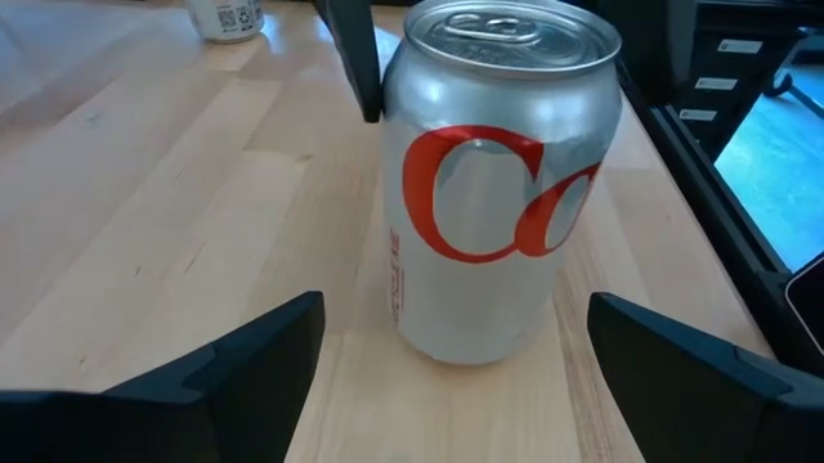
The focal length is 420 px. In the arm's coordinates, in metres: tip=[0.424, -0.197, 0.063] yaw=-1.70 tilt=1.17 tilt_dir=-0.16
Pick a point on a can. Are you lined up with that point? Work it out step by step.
Can: pixel (502, 90)
Spot straight below the gripper: (432, 418)
Offset right in the image ≈ 0.007 m
Offset up in the image ≈ 0.024 m
Image right, in the arm's axes = (cos(yaw), sin(yaw)) = (cos(-1.70), sin(-1.70)) = (-0.129, -0.992)
Image up, in the arm's axes = (-sin(yaw), cos(yaw)) = (0.992, -0.129)
Move = offset right × image right + offset up × image up = 0.007 × (-0.129, -0.992) + 0.024 × (0.992, -0.129) = (0.023, -0.010) m
Goal = tip + move = (0.424, -0.197) + (0.023, -0.010) = (0.447, -0.207) m
Distance to move = √(0.023² + (-0.010)²) = 0.025 m
Lined up (within 0.02 m)? 0.025 ≥ 0.02, so no
